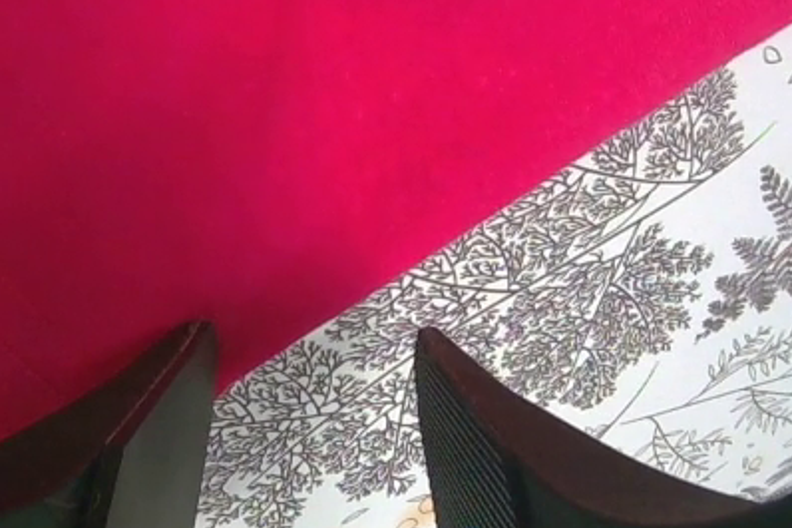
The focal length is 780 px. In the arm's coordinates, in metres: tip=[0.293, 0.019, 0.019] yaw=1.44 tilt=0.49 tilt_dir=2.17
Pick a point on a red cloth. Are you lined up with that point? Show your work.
Red cloth: at (88, 54)
Where the gripper would land: (297, 324)
Offset right in the image: about -0.032 m
Offset up in the image: about 0.058 m
Image right, in the arm's axes = (cos(yaw), sin(yaw)) = (cos(1.44), sin(1.44)) = (0.130, 0.991)
Image up, in the arm's axes = (-sin(yaw), cos(yaw)) = (-0.991, 0.130)
Move = offset right * image right + offset up * image up = -0.032 * (0.130, 0.991) + 0.058 * (-0.991, 0.130) = (-0.062, -0.024) m
Goal = tip + move = (0.293, 0.019) + (-0.062, -0.024) = (0.231, -0.005) m
Distance to move = sqrt((-0.062)^2 + (-0.024)^2) = 0.066 m
Lined up (within 0.02 m)? 0.066 >= 0.02, so no
